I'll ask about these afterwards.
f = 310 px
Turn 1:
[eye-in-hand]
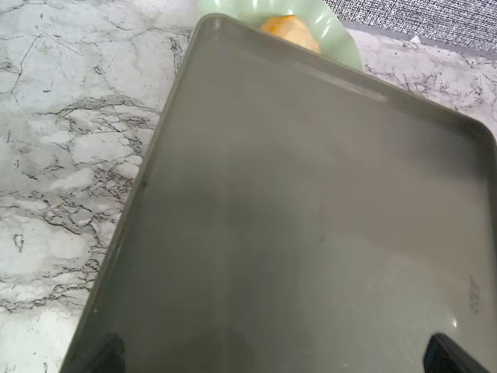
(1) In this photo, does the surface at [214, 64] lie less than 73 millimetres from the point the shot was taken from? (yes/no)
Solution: No
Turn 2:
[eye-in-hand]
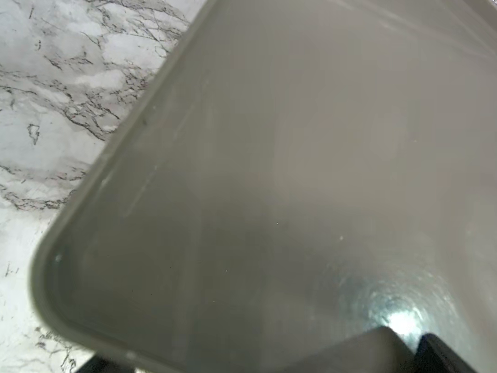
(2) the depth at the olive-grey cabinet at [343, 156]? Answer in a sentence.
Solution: The olive-grey cabinet at [343, 156] has a depth from the camera of 106 millimetres.
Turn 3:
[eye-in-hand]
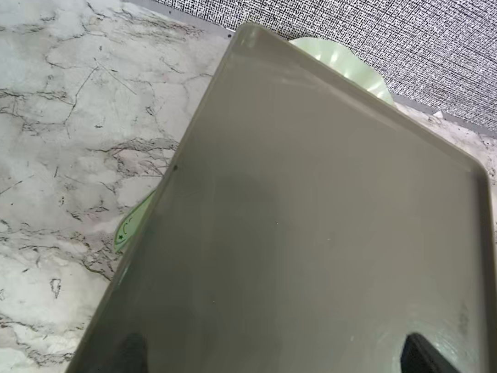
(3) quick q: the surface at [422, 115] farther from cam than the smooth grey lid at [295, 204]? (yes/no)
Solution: Yes
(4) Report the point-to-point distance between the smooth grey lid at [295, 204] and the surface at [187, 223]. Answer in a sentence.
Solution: Measured point to point, the smooth grey lid at [295, 204] and the surface at [187, 223] are 55 millimetres apart.
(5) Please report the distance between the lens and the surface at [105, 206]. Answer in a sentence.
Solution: From the viewpoint of this photo, the surface at [105, 206] is 319 millimetres away.
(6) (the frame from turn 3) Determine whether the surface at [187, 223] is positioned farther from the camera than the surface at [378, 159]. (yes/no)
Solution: No
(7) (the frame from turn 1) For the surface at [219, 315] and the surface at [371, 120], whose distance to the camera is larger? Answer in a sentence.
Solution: Between the surface at [219, 315] and the surface at [371, 120], the more distant from the lens is the surface at [371, 120].
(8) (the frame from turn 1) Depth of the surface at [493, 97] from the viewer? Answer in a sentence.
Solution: The distance from the camera to the surface at [493, 97] is 536 millimetres.
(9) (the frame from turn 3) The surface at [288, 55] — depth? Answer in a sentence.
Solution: The surface at [288, 55] lies at roughly 181 millimetres from the camera.
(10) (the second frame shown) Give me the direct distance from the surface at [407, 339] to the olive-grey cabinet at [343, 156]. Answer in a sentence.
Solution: Measured in 3D, the distance from the surface at [407, 339] to the olive-grey cabinet at [343, 156] is 59 millimetres.
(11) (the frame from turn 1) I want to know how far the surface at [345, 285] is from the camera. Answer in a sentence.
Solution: From the lens, the surface at [345, 285] is about 144 millimetres away.
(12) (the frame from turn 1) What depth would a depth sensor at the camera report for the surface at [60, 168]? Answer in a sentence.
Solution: Relative to the camera, the surface at [60, 168] sits at a depth of 325 millimetres.
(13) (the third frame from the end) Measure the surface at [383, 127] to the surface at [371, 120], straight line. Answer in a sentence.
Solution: As the crow flies, the surface at [383, 127] to the surface at [371, 120] is 8 millimetres.
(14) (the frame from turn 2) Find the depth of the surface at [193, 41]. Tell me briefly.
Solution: The surface at [193, 41] is at a depth of 94 millimetres.
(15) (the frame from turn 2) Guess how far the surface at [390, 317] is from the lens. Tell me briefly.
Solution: The depth of the surface at [390, 317] is 98 millimetres.
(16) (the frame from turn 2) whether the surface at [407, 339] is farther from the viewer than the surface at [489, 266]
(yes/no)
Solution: No
